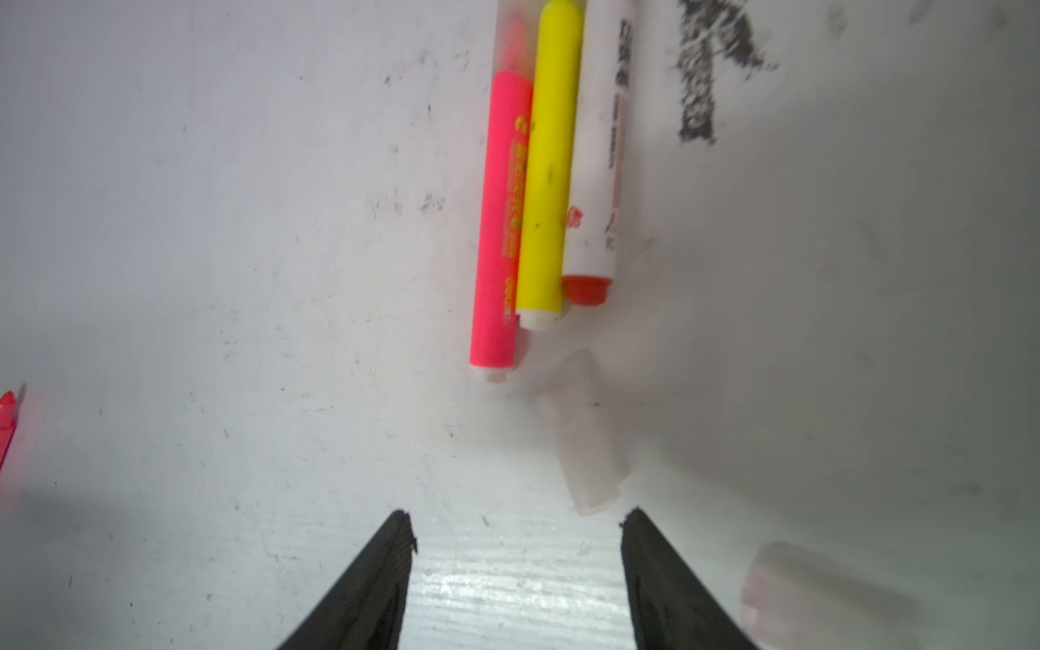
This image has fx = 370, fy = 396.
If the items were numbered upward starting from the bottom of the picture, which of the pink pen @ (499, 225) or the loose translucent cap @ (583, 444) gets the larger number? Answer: The pink pen.
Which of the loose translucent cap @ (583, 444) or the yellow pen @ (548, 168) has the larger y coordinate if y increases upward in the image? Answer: The yellow pen.
